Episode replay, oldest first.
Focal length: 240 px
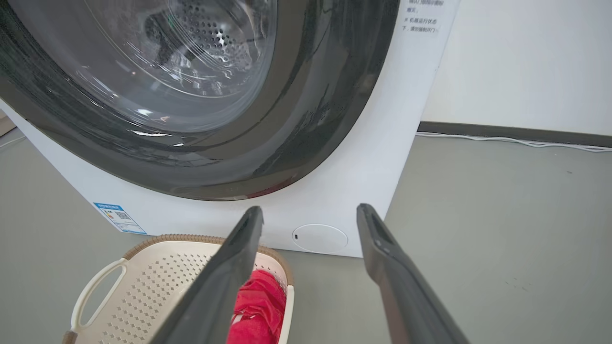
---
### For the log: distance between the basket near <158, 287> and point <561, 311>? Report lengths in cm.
Best guess: 75.8 cm.

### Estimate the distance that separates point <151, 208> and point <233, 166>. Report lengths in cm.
About 26.9 cm.

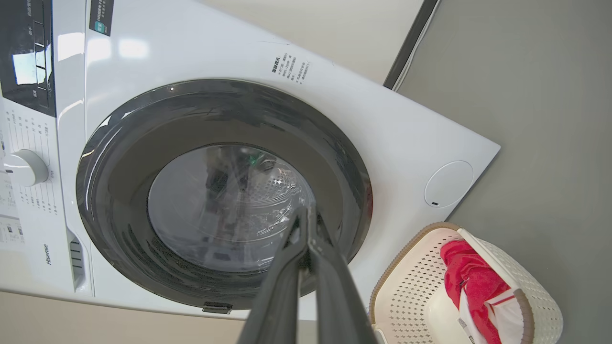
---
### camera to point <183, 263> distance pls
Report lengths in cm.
Somewhere near 45.9 cm.

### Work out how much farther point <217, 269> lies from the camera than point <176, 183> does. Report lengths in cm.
Point <217, 269> sits 10.4 cm further back.

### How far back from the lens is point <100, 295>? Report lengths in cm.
About 49.8 cm from the camera.

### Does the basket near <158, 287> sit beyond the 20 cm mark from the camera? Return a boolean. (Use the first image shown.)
True

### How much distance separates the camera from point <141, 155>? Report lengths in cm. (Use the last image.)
Around 31.6 cm.

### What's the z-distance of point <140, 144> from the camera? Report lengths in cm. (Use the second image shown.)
Its depth is about 30.6 cm.

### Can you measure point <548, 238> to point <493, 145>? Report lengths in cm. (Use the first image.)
About 33.4 cm apart.

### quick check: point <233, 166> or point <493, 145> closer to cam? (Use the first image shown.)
Point <233, 166>, by the look of it.

